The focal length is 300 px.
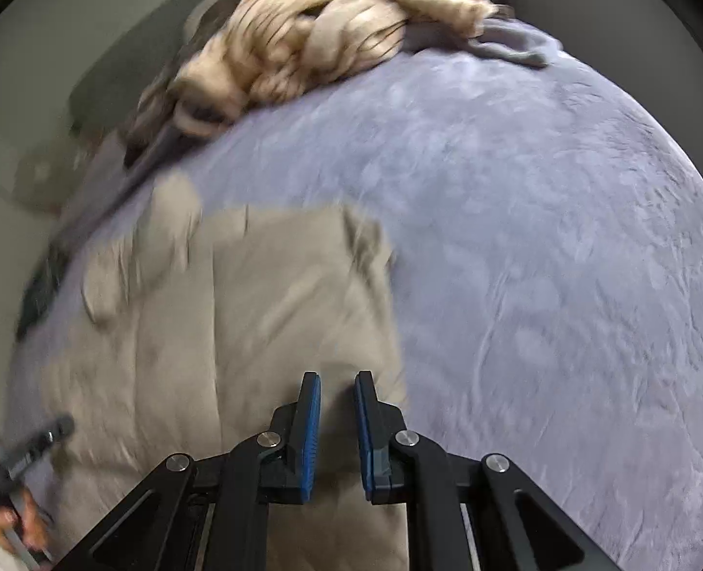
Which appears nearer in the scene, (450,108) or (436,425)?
(436,425)

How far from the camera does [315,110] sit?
13.82 inches

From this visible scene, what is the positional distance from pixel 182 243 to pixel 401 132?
9.34 inches

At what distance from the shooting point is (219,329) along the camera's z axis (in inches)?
6.41

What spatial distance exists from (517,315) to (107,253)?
441mm

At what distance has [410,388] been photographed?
164 mm

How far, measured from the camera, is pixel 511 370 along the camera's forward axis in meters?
0.147

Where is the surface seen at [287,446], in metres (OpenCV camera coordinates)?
(-0.016, 0.042, 0.068)

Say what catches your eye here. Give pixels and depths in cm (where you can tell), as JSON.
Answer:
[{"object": "cream knitted garment", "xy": [305, 29]}, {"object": "bed cover", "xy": [537, 243], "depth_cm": 17.3}, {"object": "jacket", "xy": [271, 315], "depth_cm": 15.4}]

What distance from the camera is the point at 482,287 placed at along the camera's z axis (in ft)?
0.574

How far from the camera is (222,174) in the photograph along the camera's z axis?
35.6 cm

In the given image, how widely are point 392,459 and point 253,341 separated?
10.6 cm

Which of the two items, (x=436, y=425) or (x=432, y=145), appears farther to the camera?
(x=432, y=145)

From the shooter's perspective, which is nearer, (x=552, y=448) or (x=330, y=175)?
(x=552, y=448)

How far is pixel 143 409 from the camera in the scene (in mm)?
161

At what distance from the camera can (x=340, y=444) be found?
0.120 metres

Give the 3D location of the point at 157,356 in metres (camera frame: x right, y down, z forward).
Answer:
(-0.136, 0.048, 0.171)

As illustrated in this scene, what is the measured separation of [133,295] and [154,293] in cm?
7.4
